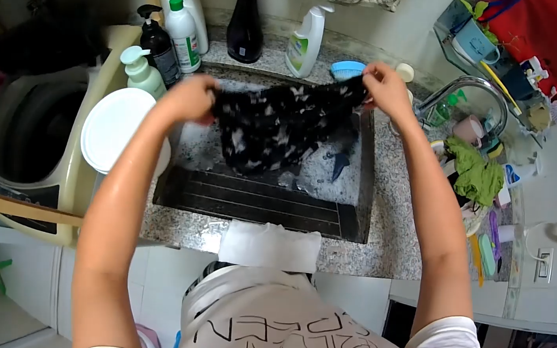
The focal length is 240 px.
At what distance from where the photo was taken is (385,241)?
53.8 centimetres

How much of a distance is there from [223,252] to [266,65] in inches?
19.08

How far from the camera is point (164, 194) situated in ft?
1.761

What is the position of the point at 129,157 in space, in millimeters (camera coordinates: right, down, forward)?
(-165, -22, 235)

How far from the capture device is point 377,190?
22.33 inches

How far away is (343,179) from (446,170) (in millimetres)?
304

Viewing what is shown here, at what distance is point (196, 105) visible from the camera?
0.279 meters

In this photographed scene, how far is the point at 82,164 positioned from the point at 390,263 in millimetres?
712

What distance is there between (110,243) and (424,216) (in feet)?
1.285

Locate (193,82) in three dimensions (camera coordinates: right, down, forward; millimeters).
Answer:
(-109, -124, 292)

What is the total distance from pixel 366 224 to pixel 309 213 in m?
0.148

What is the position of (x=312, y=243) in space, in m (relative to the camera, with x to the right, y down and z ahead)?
(0.074, 0.146, 0.499)

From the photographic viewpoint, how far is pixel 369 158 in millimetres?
621

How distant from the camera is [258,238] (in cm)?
47.6

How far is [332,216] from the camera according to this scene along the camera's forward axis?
1.955 ft

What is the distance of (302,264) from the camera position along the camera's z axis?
47.9 cm

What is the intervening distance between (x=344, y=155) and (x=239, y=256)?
1.331ft

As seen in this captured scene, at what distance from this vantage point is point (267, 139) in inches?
18.89
